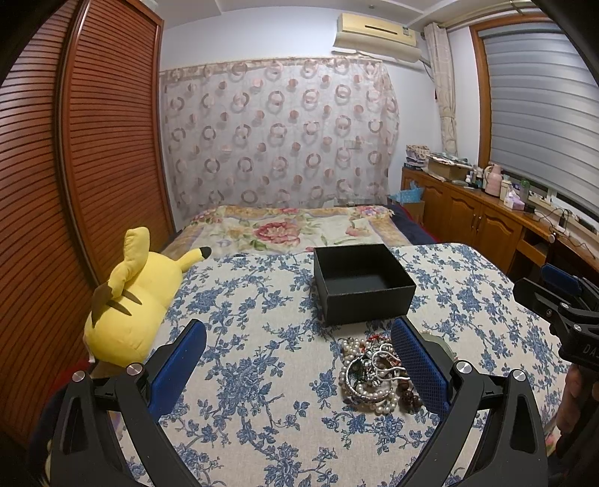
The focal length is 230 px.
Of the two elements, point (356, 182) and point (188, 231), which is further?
point (356, 182)

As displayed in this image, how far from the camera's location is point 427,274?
1.300 feet

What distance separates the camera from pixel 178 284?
24.47 inches

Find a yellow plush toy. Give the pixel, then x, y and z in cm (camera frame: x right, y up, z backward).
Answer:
(130, 299), at (-43.8, -11.7, -47.3)

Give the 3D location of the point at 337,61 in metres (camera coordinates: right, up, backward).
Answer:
(0.363, 1.822, -1.578)

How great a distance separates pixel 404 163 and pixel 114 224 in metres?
2.500

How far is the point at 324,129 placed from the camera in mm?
1923

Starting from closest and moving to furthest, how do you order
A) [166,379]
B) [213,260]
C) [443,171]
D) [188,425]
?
[166,379]
[188,425]
[213,260]
[443,171]

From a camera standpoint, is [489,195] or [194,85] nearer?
[489,195]

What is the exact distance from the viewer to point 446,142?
168.8cm

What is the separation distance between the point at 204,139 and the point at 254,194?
74.5 centimetres

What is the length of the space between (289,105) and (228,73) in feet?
2.239

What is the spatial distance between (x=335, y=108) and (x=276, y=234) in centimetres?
146.0

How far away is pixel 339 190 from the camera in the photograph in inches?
87.19

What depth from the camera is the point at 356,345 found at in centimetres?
26.8

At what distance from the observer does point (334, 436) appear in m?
0.171

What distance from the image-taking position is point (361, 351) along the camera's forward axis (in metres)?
0.258

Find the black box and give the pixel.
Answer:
(363, 284)

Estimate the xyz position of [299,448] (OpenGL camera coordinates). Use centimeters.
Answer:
(0.0, -18.4, -16.1)
